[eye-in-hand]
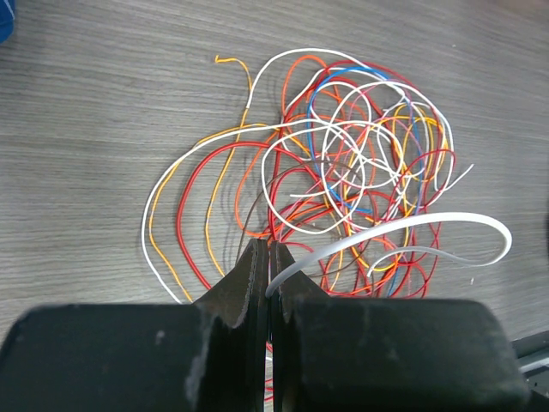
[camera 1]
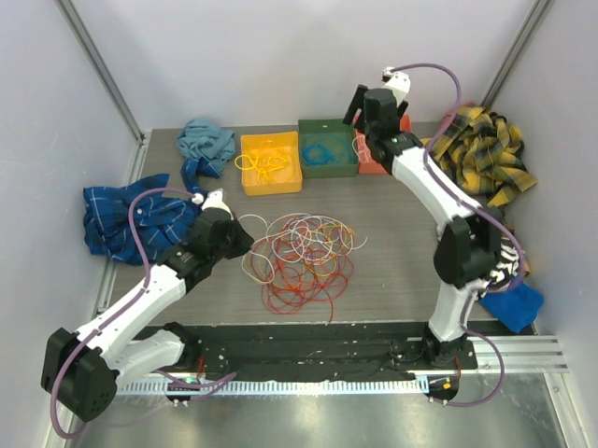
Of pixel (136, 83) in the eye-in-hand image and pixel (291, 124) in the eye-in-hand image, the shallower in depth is pixel (136, 83) in the eye-in-hand image.
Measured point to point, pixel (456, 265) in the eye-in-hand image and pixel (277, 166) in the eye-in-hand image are 271 millimeters apart.
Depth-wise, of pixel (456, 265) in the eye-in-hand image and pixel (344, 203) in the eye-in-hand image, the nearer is pixel (344, 203) in the eye-in-hand image.
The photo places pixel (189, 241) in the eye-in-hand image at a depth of 255 millimeters.
